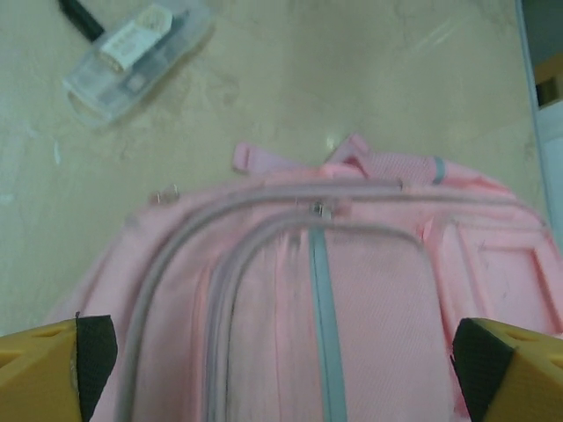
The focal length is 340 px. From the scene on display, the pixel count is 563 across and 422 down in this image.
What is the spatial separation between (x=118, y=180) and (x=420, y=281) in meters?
0.214

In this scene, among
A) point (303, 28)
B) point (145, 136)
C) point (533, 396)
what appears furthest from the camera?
point (303, 28)

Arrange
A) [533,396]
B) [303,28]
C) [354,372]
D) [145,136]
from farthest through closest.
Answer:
[303,28]
[145,136]
[354,372]
[533,396]

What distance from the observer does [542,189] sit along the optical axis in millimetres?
464

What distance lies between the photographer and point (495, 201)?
27.8 cm

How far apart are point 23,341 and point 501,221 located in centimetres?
30.7

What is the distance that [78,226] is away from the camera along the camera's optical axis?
8.73 inches

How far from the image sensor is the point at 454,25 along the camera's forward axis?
47.1cm

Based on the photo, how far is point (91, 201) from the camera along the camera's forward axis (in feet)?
0.750

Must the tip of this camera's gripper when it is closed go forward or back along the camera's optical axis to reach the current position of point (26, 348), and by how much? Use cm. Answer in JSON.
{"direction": "back", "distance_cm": 2.2}

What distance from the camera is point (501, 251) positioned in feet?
0.881

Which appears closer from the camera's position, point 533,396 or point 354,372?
point 533,396

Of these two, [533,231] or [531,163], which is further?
[531,163]

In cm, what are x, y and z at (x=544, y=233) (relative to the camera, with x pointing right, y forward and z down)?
(22.3, 28.9, 2.0)

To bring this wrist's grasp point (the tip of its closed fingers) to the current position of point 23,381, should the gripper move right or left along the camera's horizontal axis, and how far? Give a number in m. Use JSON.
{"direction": "left", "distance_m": 0.050}

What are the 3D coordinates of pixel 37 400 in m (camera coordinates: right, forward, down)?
(-0.049, 0.067, 0.038)

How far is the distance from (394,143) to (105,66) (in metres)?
0.280

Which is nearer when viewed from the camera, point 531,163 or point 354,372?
point 354,372

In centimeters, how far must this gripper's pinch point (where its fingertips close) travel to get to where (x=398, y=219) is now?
17.5

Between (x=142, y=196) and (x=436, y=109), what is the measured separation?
34.6cm

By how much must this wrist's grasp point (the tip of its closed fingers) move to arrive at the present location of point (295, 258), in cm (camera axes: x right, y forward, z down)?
(0.6, 9.6, -0.9)

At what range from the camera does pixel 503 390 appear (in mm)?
74

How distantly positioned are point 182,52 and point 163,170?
10.8 cm

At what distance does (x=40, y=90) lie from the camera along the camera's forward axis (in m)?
0.232

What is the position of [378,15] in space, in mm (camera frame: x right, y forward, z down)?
(114, 406, -232)

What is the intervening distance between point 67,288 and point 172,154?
11.5cm

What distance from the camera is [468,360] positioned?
8.7cm
